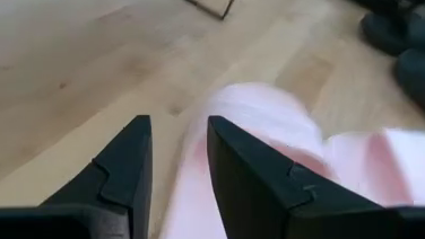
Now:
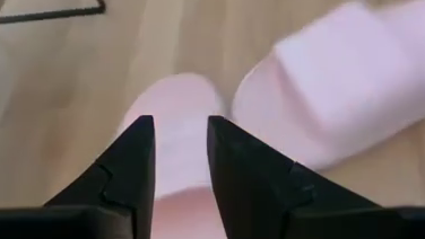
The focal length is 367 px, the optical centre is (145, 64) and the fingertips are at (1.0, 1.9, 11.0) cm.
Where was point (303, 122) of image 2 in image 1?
[390, 188]
